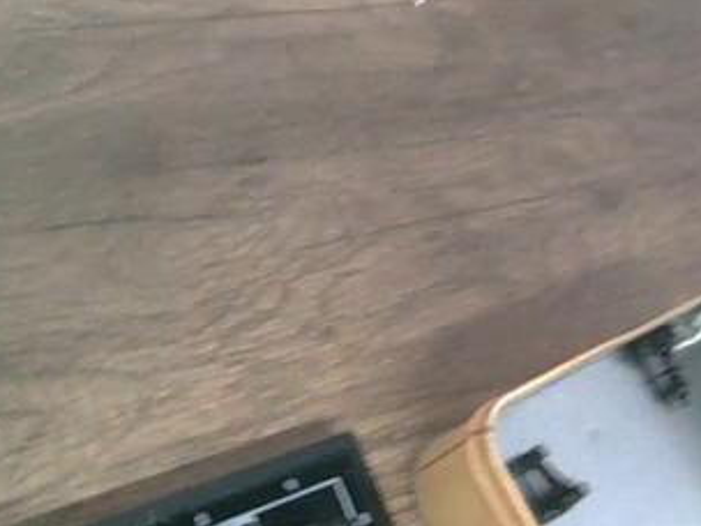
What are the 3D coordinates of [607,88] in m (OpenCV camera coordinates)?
(0.147, -0.100, 0.504)

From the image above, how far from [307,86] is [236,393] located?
153 mm

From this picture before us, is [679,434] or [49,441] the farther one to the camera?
[679,434]

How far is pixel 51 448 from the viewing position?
0.301m

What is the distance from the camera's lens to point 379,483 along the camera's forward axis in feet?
1.108

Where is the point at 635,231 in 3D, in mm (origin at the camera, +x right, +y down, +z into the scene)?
(148, -16, 457)

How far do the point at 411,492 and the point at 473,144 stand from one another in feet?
0.589

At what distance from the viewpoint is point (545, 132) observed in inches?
18.30

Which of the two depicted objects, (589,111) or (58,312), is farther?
(589,111)

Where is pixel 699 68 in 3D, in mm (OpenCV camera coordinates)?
(222, -124, 551)

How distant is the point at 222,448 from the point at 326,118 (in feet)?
0.528

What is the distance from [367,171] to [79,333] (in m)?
0.146

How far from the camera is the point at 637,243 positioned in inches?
17.82

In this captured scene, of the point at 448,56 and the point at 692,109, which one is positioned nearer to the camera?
the point at 448,56

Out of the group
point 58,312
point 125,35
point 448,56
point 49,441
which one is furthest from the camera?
point 448,56

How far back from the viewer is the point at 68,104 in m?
0.364

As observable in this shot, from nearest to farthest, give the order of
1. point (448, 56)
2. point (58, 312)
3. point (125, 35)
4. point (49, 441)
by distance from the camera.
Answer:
point (49, 441), point (58, 312), point (125, 35), point (448, 56)

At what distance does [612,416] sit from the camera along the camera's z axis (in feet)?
1.275

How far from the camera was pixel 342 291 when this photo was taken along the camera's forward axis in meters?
0.371

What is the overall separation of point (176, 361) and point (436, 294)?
4.59 inches

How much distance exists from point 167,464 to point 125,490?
0.016 metres

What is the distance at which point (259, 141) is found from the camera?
391mm

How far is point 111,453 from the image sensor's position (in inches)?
12.09
